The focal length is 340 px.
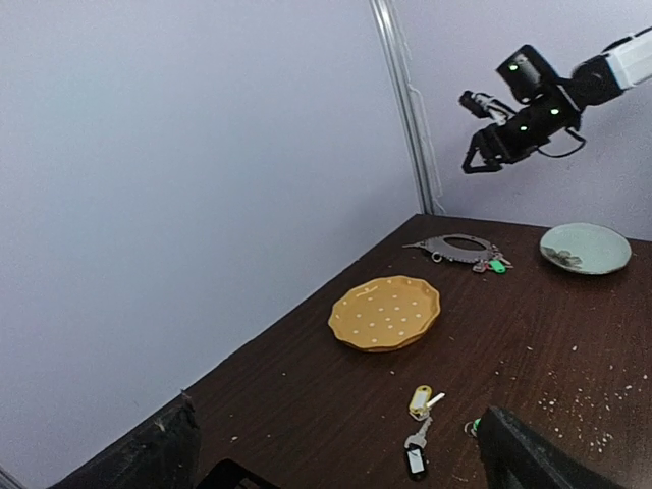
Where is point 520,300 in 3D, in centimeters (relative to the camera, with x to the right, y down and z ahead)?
(31.3, 7.7, 52.4)

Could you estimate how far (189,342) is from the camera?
0.556m

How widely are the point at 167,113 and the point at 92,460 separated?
61.3 centimetres

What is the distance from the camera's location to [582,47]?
1.585ft

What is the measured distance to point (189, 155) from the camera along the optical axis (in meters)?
0.518

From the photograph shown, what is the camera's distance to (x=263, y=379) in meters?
0.534

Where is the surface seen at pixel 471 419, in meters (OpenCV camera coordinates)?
(0.166, 0.202, 0.366)

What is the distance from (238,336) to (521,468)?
61.5cm

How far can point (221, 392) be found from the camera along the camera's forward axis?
524 mm

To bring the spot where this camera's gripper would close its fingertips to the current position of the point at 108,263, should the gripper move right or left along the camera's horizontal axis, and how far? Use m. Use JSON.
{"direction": "left", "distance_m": 0.350}

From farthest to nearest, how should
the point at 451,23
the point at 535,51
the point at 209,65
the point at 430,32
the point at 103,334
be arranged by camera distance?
the point at 430,32 → the point at 451,23 → the point at 209,65 → the point at 103,334 → the point at 535,51

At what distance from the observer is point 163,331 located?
20.54 inches

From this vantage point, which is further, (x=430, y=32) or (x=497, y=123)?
(x=430, y=32)

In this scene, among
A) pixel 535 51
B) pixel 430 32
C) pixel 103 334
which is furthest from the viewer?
pixel 430 32

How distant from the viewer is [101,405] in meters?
0.447

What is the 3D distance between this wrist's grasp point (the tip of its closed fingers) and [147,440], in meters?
0.055

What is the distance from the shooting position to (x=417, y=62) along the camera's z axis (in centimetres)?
78.0

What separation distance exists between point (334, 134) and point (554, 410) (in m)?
0.657

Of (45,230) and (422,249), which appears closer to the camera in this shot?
(45,230)

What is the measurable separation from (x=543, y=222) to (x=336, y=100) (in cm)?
58.4

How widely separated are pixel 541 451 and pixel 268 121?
2.121 feet

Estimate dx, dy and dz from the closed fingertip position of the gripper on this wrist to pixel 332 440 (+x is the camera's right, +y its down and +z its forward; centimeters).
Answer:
(-0.5, 18.6, 30.3)

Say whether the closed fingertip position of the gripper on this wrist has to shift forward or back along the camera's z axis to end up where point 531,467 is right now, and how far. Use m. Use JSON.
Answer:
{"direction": "back", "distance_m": 0.032}

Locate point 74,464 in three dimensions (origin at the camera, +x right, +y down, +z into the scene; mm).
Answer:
(-461, 370, 405)

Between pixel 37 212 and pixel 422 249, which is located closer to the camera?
pixel 37 212

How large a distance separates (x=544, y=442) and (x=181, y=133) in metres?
0.585

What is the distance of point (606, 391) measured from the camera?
1.035 feet
